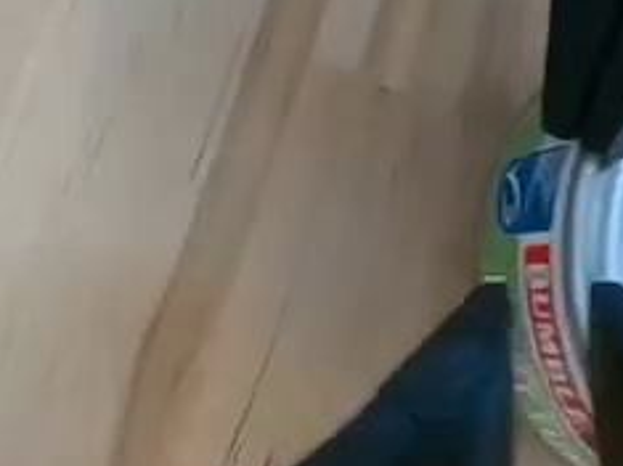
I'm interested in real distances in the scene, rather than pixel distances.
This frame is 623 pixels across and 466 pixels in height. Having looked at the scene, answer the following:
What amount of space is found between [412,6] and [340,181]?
39 millimetres

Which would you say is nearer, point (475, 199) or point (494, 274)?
point (494, 274)

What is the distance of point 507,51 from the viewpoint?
6.68 inches

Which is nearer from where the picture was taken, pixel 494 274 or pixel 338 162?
pixel 494 274

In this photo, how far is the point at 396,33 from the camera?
16.6 centimetres

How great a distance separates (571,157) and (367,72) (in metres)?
0.056

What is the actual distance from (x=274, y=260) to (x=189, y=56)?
0.039 m

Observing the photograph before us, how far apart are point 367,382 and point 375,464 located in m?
0.093

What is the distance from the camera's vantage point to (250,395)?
152 mm

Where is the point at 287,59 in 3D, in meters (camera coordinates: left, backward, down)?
(0.004, -0.161, -0.032)

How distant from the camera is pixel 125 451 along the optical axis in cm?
14.8

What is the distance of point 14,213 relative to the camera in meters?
0.150

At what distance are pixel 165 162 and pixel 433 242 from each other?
0.050m

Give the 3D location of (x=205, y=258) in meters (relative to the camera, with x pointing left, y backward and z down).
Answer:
(0.017, -0.154, 0.004)

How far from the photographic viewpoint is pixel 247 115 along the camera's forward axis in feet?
0.520

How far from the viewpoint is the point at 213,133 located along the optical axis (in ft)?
0.515

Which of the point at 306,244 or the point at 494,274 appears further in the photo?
the point at 306,244

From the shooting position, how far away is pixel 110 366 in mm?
149

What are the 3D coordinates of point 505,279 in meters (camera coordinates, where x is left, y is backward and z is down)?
(-0.029, -0.127, 0.007)

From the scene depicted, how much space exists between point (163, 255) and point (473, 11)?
0.251ft

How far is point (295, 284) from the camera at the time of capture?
0.156 meters
